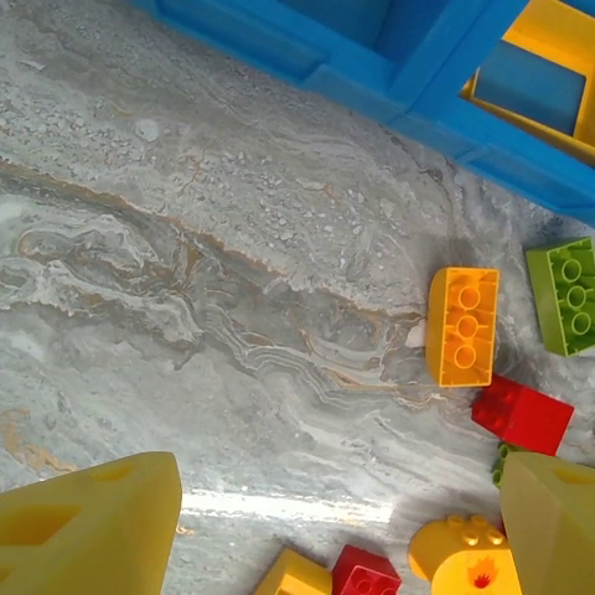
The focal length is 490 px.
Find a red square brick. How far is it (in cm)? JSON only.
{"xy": [523, 415], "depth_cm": 26.4}
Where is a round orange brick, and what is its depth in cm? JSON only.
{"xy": [470, 558], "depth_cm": 26.4}
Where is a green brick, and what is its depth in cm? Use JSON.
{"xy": [570, 295], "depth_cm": 28.5}
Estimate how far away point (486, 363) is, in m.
0.264
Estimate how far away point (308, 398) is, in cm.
26.3
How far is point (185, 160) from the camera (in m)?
0.234
